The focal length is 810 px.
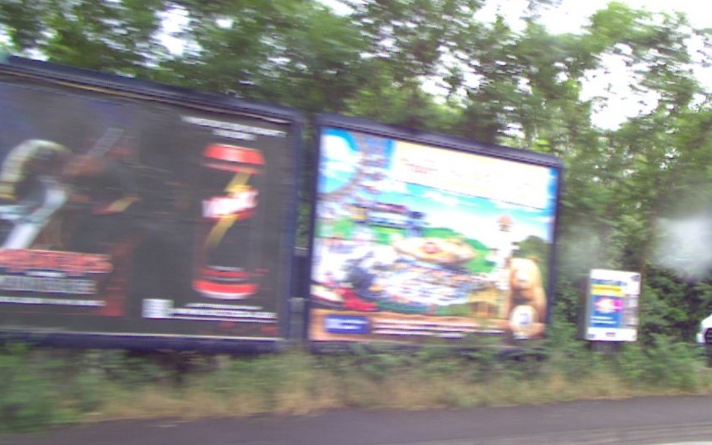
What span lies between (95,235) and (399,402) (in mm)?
3871

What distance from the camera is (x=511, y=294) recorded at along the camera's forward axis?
1131 centimetres

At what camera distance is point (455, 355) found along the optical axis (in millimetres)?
10546

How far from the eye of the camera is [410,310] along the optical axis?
1059cm

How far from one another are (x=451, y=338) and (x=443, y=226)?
4.75 ft

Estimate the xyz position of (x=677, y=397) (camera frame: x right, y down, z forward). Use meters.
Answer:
(4.55, 2.36, 10.98)

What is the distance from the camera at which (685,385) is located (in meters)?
11.9

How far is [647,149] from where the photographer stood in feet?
39.8

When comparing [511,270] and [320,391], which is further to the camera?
[511,270]

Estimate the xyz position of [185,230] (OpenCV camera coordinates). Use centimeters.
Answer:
(-190, 10, 942)

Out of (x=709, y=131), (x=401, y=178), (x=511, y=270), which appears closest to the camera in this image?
(x=401, y=178)

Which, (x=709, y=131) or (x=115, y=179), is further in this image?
(x=709, y=131)

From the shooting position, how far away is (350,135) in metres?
10.3

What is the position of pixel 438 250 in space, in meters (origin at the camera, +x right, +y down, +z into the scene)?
(1.10, 0.36, 10.79)

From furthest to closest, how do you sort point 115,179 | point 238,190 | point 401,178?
point 401,178
point 238,190
point 115,179

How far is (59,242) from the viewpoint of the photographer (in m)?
8.92

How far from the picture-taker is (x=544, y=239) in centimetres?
1155

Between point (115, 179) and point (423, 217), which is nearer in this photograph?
point (115, 179)

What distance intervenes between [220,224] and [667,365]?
23.7 ft

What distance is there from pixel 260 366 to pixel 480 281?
3341 millimetres

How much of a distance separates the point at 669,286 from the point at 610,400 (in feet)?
49.7

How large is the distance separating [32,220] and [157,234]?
124 cm

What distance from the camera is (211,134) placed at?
965 cm
